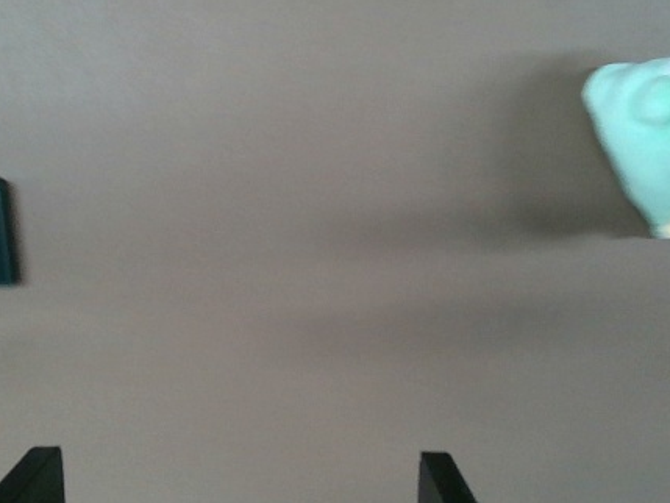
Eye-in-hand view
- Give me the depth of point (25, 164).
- about 43.4 centimeters
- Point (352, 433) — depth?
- about 50.3 centimeters
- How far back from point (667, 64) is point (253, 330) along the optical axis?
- about 10.1 centimeters
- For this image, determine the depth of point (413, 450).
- about 51.1 centimeters
